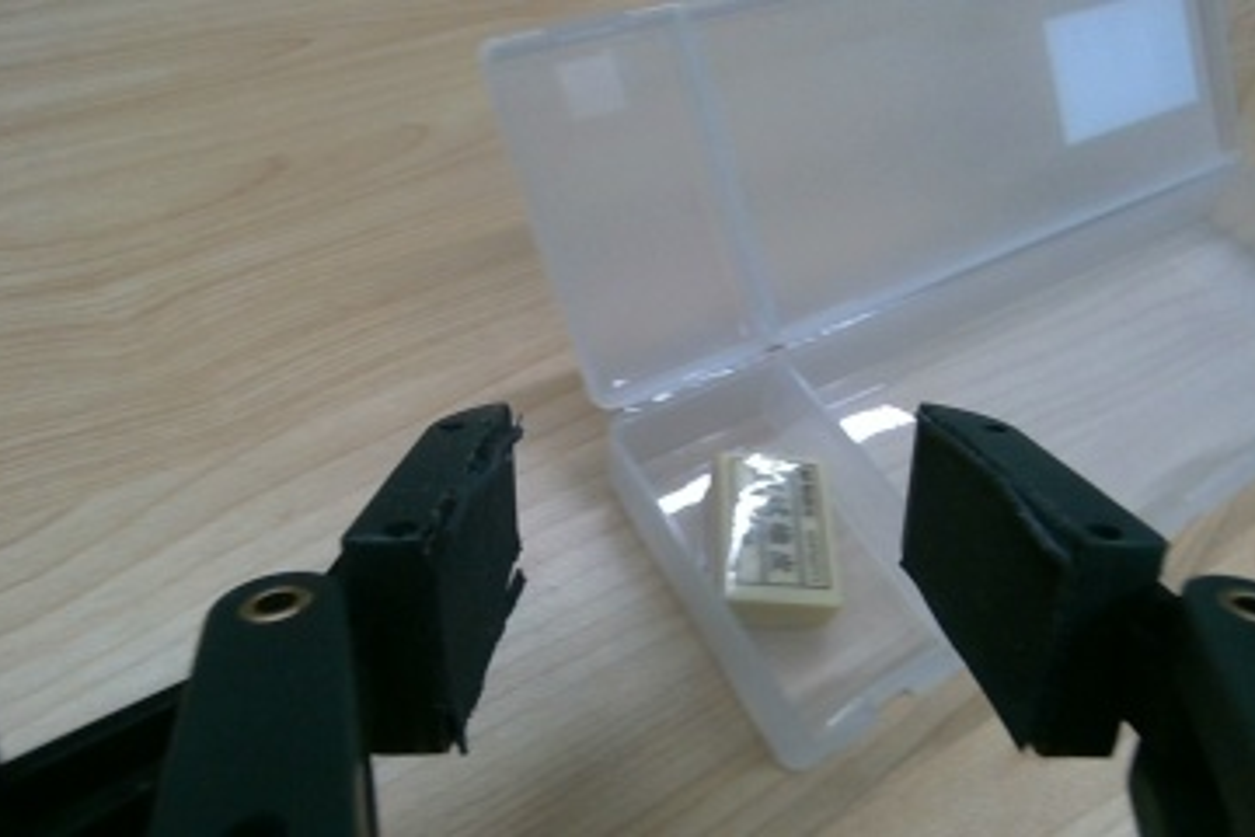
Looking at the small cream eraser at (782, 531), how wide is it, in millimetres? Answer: 21
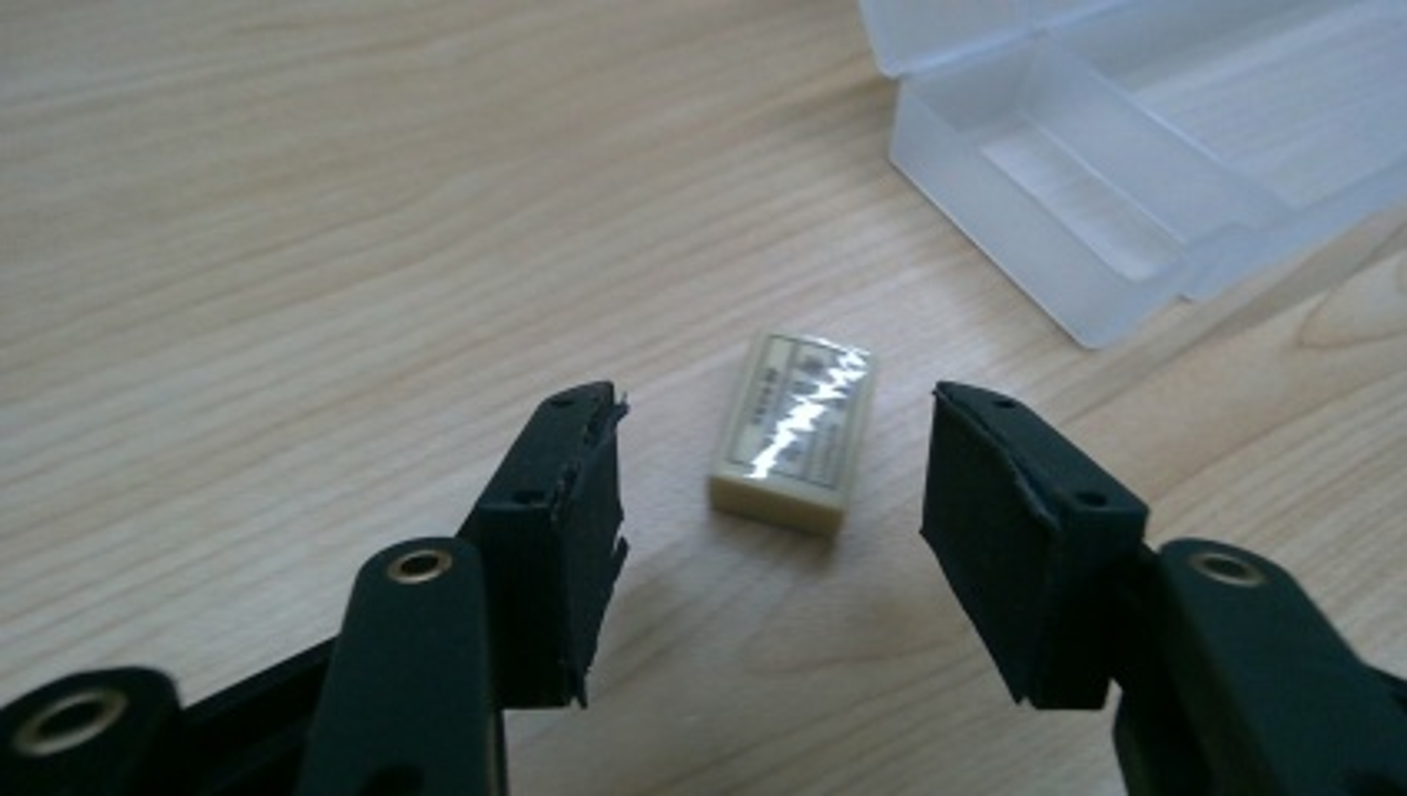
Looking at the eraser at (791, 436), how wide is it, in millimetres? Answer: 22
